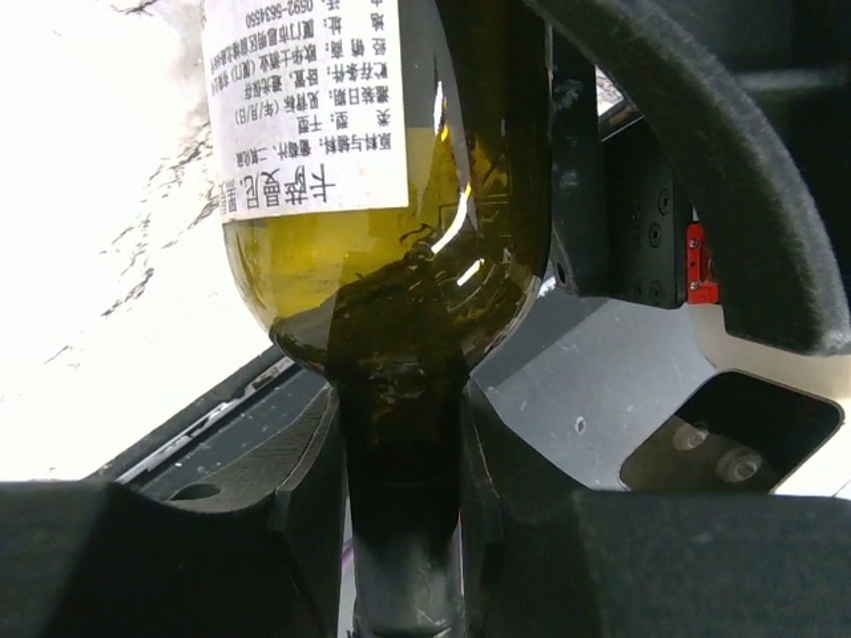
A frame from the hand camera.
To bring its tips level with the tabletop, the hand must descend 124 mm.
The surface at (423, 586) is 170 mm above the tabletop.
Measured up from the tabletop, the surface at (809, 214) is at 188 mm.
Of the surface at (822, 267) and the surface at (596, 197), the surface at (596, 197) is lower.
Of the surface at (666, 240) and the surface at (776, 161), the surface at (666, 240) is lower.
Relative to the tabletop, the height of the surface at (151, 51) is 0 mm.
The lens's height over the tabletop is 220 mm.
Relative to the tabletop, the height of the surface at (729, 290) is 181 mm.
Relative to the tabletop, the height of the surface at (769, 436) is 189 mm.
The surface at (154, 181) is 0 mm above the tabletop.
